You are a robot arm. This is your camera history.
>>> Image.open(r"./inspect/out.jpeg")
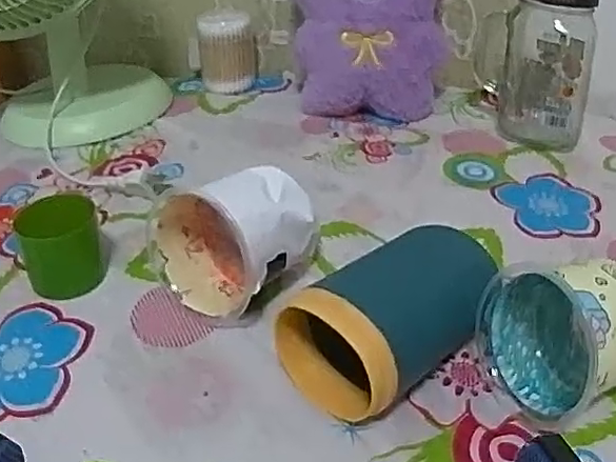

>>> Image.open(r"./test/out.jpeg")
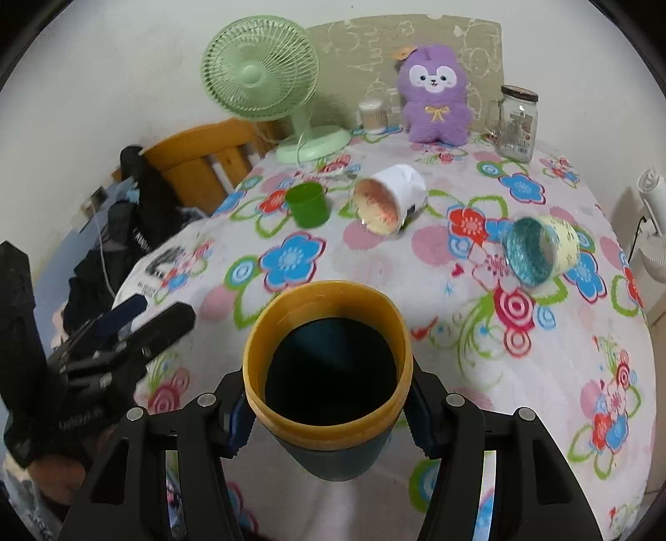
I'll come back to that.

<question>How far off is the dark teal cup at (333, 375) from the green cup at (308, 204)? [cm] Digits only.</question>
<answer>23.2</answer>
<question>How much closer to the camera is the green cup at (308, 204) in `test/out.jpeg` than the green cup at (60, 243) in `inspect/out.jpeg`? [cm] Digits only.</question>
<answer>5.3</answer>
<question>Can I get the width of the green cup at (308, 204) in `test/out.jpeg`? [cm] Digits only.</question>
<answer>4.8</answer>
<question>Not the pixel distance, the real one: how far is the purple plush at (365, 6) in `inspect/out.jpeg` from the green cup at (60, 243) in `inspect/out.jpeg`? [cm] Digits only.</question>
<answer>33.3</answer>
